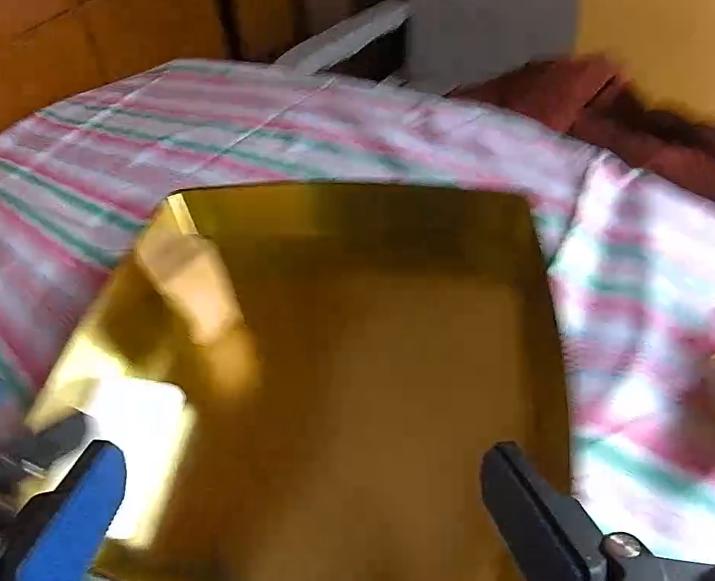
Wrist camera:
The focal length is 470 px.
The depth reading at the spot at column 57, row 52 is 733 millimeters.
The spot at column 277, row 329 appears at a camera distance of 314 millimeters.
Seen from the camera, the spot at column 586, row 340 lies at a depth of 291 millimeters.
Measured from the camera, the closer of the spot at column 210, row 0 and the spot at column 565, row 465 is the spot at column 565, row 465.
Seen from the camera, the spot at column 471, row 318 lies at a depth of 306 millimeters.
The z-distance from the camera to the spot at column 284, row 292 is 337 millimeters.
